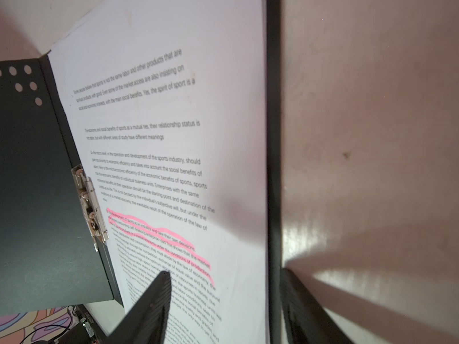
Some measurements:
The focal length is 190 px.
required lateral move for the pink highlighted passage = left
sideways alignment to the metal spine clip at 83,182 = 15.4 cm to the left
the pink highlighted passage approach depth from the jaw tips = 8.2 cm
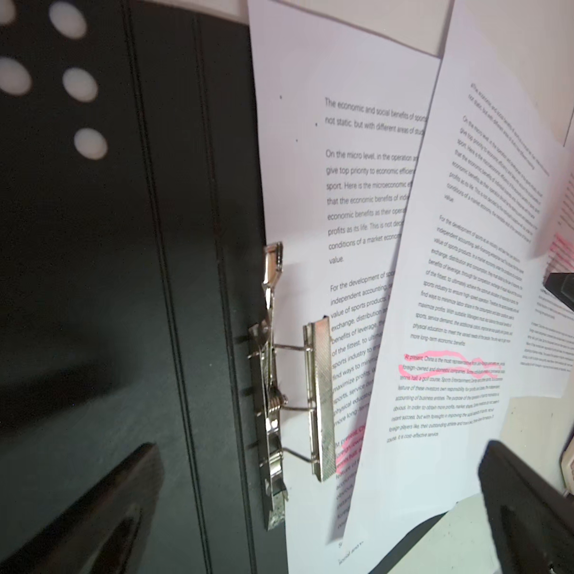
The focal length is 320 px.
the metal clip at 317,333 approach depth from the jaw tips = 4.2 cm
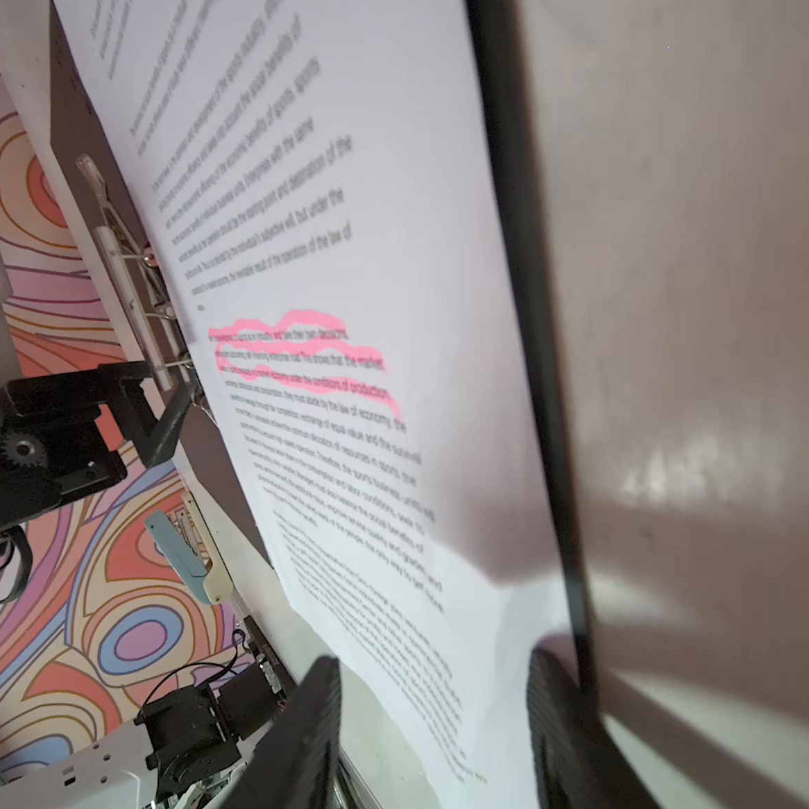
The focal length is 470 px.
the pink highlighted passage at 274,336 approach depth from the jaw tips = 7.8 cm
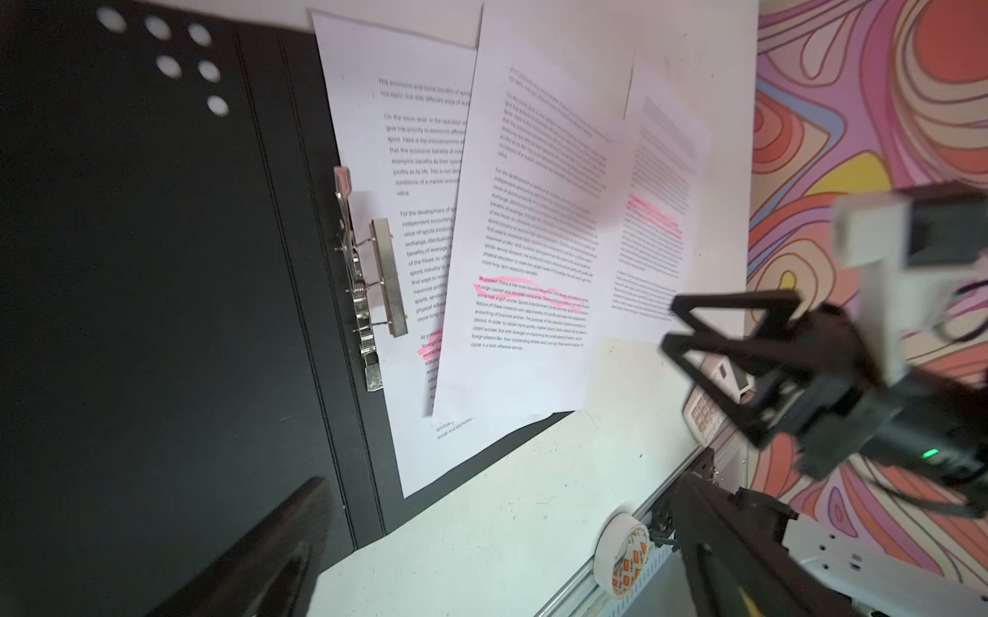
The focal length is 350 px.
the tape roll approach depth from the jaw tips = 19.8 cm
